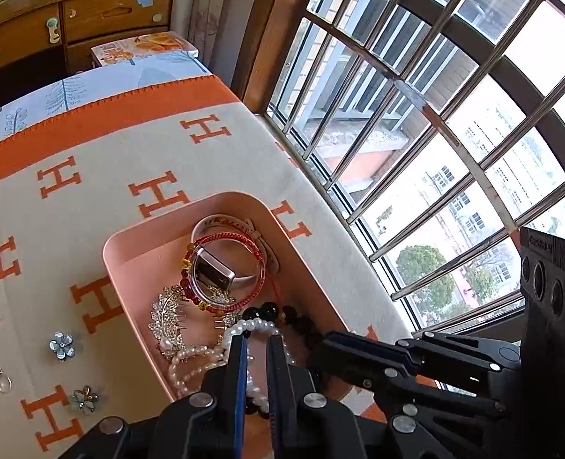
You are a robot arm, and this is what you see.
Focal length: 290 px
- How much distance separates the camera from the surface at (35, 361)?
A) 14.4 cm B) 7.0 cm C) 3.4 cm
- A)
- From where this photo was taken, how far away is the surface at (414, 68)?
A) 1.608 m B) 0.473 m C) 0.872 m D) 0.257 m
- B)
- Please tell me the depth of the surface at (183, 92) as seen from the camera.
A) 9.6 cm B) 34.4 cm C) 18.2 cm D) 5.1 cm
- B)
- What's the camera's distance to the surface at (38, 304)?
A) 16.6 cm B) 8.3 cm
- A)
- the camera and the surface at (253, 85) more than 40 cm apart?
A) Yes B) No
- A)
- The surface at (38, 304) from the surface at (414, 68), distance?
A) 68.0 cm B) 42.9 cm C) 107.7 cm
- A)
